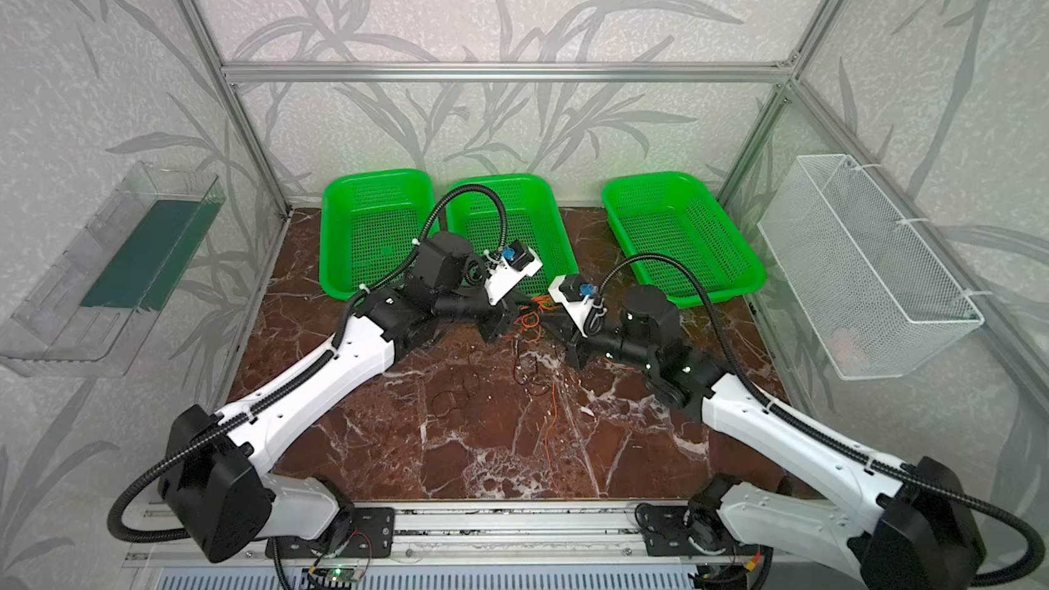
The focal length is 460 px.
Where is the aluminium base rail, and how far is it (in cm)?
(428, 534), 76.7 cm
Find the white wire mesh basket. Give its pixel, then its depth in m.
(882, 308), 0.634 m
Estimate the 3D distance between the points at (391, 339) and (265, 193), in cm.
84.2
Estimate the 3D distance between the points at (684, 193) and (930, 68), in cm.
52.2
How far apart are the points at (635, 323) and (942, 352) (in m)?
0.465
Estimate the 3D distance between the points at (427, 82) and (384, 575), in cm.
92.4
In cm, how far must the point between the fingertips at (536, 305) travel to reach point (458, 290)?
16.1
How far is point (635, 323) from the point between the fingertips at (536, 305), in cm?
16.8
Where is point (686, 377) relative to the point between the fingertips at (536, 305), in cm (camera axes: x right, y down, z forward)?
17.0, 7.1, -15.0
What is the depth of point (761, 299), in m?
1.106
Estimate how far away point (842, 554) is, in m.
0.477
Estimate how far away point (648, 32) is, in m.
0.932
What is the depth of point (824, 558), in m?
0.512
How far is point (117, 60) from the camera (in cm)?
72.1
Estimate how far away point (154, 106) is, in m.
0.802
